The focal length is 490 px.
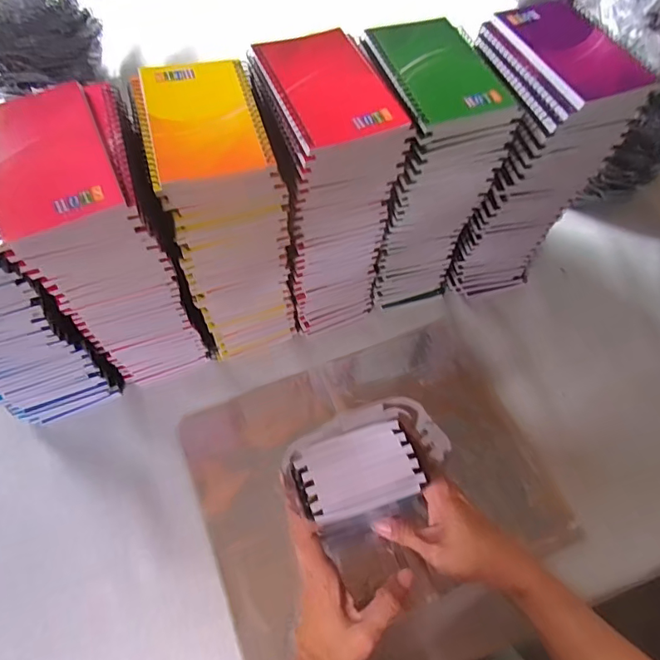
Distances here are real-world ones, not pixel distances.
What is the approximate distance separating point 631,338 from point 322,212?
1.378 ft

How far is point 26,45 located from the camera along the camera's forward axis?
0.633 m

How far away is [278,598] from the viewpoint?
449 mm

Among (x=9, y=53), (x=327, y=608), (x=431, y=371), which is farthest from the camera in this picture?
(x=9, y=53)

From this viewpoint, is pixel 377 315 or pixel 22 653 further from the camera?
pixel 377 315

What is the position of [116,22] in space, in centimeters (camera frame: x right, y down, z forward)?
(-36.5, -52.7, 83.5)

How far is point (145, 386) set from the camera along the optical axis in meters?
0.524

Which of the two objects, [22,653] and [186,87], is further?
[22,653]

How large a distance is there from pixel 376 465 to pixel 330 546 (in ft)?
0.453

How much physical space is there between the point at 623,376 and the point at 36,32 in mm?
841

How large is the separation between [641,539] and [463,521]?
223 millimetres

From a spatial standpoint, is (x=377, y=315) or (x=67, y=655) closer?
(x=67, y=655)

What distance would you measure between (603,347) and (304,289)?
0.368 metres

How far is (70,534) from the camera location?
46.0cm

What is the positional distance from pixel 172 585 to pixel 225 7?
3.181ft

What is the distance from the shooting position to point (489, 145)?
406mm

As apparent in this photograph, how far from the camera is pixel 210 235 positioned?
1.248 feet

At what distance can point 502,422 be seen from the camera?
527 mm

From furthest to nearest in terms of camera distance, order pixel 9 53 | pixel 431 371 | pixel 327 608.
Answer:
pixel 9 53 → pixel 431 371 → pixel 327 608

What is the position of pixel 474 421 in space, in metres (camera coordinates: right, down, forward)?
(0.156, 0.099, 0.527)

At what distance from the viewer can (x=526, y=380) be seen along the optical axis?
0.555 meters

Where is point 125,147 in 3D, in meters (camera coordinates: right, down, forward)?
(-0.144, -0.128, 0.343)

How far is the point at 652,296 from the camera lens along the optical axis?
61.0 cm
